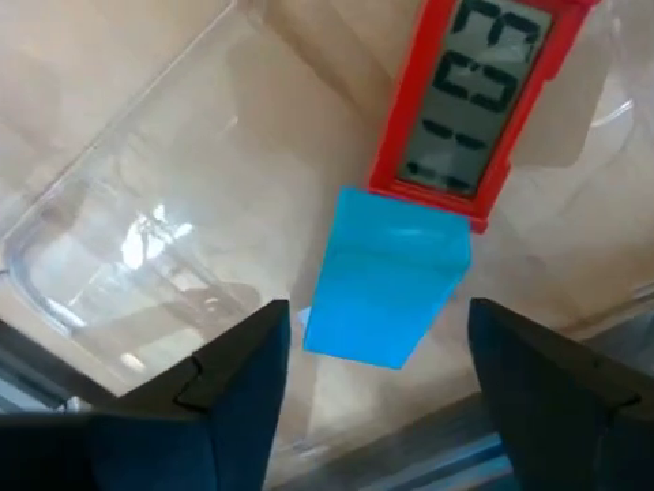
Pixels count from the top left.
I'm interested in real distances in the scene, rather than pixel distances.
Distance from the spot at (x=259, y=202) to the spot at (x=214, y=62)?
1.7 in.
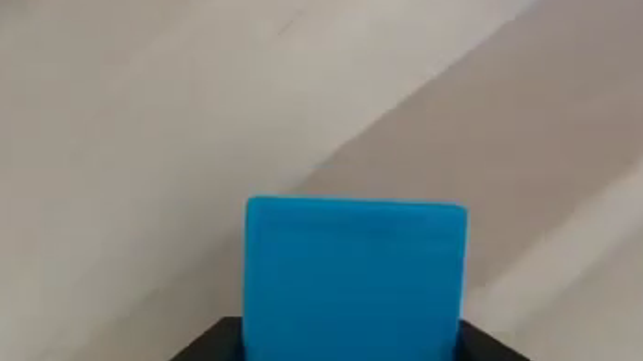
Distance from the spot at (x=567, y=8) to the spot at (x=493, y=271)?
2.5 in.
